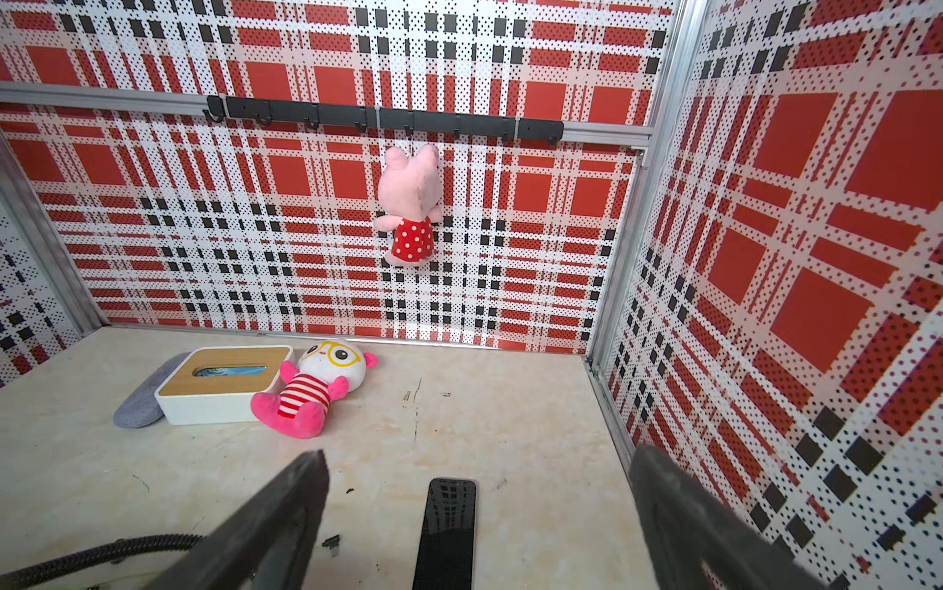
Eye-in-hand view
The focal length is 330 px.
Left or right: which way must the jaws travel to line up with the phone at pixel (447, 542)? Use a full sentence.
Measured against the claw, the phone at pixel (447, 542) lies left.
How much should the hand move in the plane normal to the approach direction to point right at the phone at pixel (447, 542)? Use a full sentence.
In gripper coordinates, pointing the fingers straight at the phone at pixel (447, 542) calls for a shift of 3.9 centimeters left and 37.7 centimeters down.
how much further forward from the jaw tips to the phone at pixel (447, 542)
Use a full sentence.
Along the gripper's pointing direction, the phone at pixel (447, 542) lies ahead of the fingertips by 18.5 centimeters.
